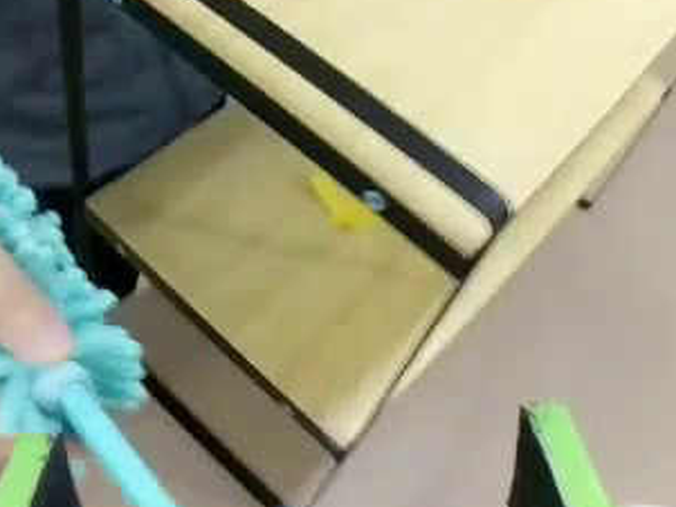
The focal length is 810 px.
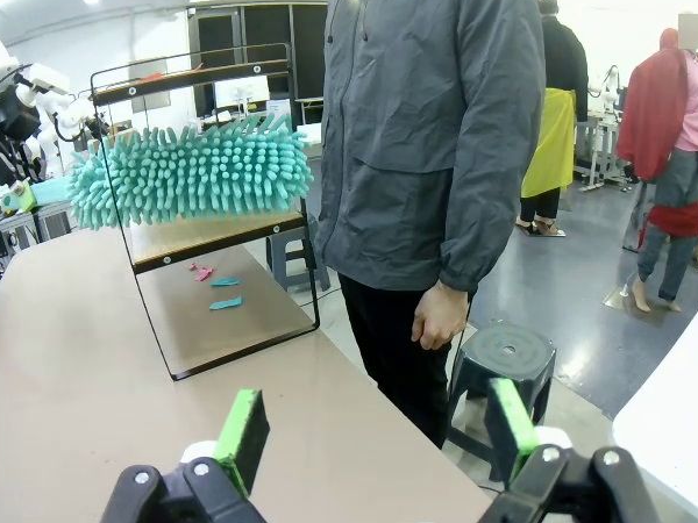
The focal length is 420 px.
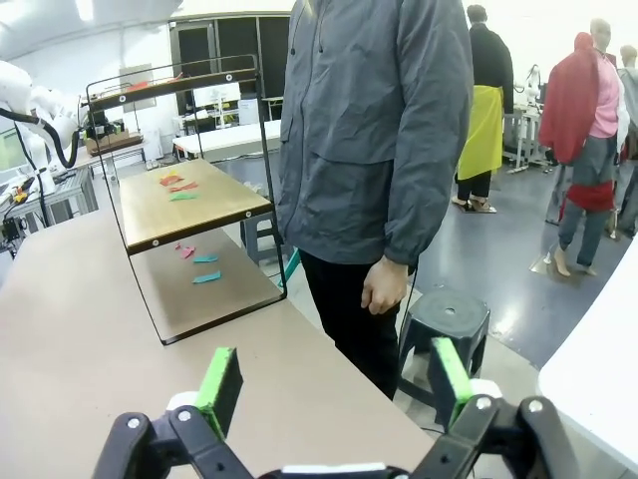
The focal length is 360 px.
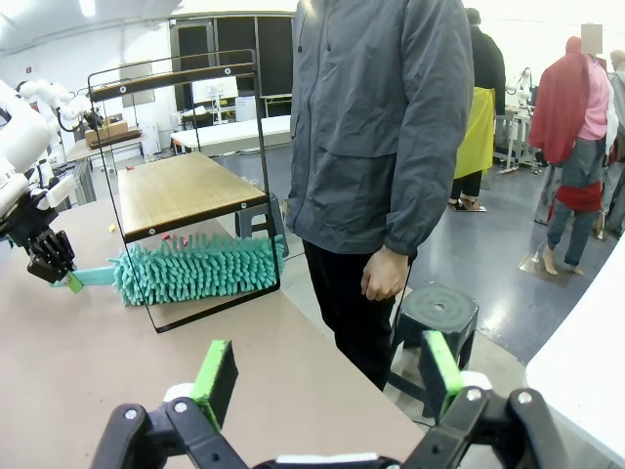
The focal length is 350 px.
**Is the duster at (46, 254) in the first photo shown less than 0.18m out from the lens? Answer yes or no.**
no

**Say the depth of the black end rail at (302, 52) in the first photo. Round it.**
around 0.28m

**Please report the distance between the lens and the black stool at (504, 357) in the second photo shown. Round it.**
around 1.18m

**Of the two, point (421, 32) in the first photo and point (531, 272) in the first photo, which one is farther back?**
point (531, 272) in the first photo

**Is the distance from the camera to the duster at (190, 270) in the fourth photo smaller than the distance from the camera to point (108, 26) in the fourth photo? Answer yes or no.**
yes

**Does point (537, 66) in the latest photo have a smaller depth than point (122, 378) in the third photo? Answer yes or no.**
no

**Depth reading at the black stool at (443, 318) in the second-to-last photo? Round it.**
around 1.21m

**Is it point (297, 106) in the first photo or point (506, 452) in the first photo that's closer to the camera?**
point (297, 106) in the first photo

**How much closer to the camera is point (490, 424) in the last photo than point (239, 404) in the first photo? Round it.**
0.48m

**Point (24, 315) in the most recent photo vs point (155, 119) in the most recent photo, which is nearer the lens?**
point (24, 315) in the most recent photo

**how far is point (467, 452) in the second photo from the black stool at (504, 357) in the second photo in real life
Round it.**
around 0.37m

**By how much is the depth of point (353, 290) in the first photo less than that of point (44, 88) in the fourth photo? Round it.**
1.38m

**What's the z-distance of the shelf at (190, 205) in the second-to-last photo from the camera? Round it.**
around 0.51m

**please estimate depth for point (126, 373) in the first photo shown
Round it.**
around 0.29m

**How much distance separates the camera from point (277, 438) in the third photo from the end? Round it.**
around 0.40m

